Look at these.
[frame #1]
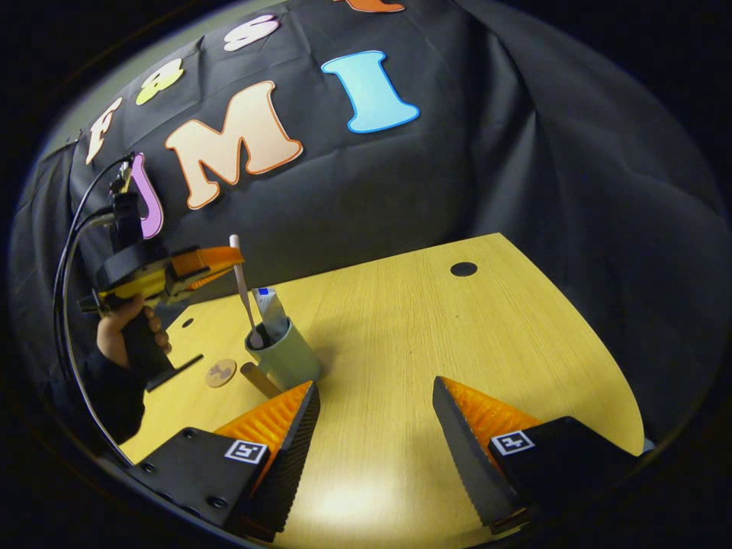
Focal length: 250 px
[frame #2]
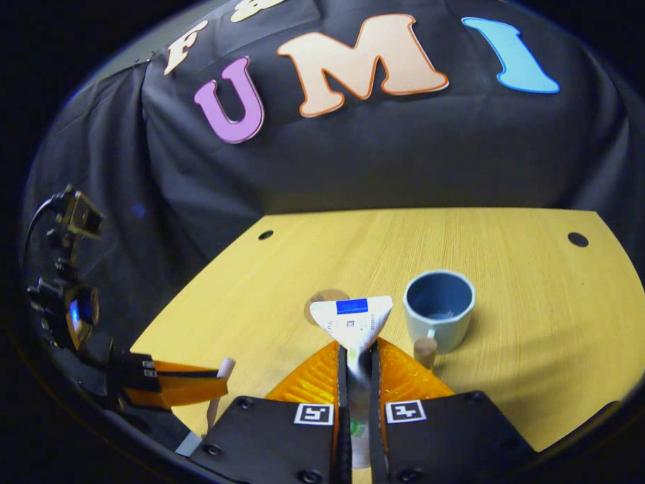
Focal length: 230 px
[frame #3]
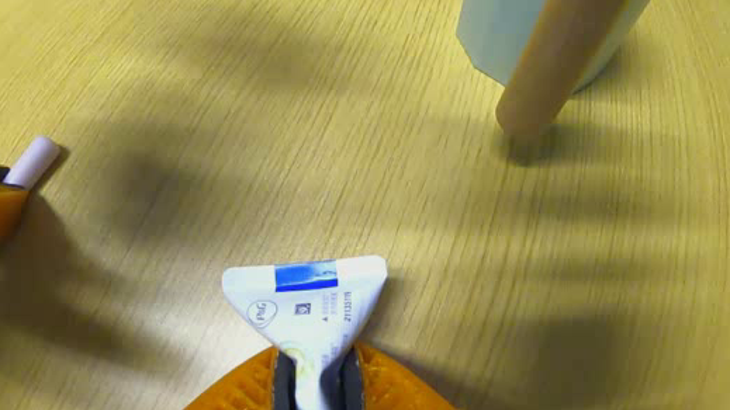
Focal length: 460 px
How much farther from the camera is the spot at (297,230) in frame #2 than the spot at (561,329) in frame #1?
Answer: 17.1 inches
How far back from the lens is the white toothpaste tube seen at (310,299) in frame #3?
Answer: 5.3 inches
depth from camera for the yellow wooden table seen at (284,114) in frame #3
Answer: 7.4 inches
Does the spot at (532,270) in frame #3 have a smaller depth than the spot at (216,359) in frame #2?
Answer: yes
